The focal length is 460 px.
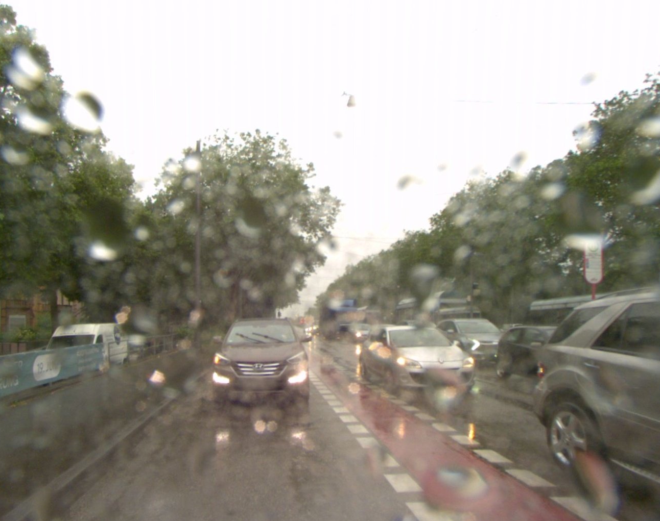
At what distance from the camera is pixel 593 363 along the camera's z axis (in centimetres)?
461

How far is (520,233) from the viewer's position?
5068 cm

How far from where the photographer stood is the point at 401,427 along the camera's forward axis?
7.16 metres

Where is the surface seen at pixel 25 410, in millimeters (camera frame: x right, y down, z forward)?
(-5566, 2672, 7509)

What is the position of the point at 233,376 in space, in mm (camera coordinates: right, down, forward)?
(-1751, 2047, 7897)

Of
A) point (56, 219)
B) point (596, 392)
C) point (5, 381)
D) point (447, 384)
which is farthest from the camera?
point (56, 219)

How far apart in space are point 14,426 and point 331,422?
18.5 ft

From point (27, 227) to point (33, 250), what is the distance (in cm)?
102

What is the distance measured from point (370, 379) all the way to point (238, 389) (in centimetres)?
536

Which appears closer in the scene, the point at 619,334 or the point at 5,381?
the point at 619,334

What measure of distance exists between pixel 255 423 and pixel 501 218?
5210cm

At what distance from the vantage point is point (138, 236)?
30.9m

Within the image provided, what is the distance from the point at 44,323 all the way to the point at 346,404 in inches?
1816

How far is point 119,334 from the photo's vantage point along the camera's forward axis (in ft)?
66.0

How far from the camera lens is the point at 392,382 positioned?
972 cm

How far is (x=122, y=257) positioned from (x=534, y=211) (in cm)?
5063

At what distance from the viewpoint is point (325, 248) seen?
50.2 meters

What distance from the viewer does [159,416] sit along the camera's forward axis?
751 cm

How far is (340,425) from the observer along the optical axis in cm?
727

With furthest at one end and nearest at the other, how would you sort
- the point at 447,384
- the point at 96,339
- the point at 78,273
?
the point at 78,273 → the point at 96,339 → the point at 447,384

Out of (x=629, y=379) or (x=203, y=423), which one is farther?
(x=203, y=423)

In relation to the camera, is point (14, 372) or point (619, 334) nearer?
point (619, 334)

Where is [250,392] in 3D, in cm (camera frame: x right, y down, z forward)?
(-146, 234, 790)
